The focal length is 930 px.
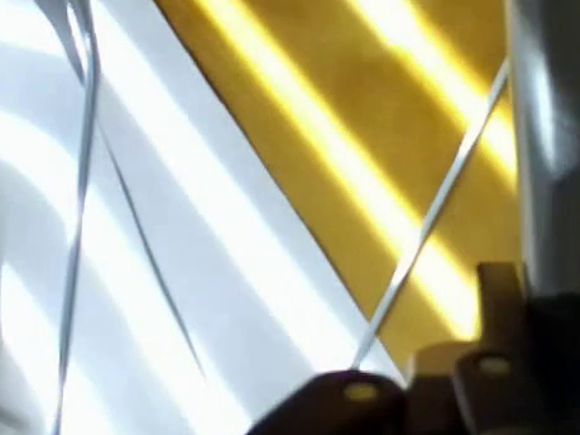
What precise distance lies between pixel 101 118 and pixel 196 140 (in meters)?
0.027

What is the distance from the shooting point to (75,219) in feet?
0.753

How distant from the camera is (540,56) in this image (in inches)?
5.89

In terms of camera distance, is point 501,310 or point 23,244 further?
point 23,244

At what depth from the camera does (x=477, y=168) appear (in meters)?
0.191

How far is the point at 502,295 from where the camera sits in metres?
0.146

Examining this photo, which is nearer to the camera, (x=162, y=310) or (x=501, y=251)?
(x=501, y=251)

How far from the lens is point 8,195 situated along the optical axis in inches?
9.33

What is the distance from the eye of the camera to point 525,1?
15.2 centimetres

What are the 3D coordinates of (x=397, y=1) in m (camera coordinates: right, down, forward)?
(0.024, -0.048, 0.206)

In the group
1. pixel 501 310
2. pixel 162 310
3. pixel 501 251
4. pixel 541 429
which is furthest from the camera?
pixel 162 310

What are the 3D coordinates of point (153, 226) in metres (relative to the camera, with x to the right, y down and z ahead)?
(-0.031, 0.002, 0.221)

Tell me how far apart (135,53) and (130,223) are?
0.042 meters

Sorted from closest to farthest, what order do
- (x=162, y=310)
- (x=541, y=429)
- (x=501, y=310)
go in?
(x=541, y=429) < (x=501, y=310) < (x=162, y=310)

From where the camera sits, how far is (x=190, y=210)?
0.218 m

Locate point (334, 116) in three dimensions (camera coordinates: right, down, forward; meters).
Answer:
(0.010, -0.022, 0.208)

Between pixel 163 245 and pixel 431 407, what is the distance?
0.108 meters

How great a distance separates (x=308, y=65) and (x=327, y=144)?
0.020 metres

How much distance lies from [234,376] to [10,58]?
0.318 ft

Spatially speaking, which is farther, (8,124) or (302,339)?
(8,124)

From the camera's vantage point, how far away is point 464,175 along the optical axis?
7.56 inches

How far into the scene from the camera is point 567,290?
145 millimetres
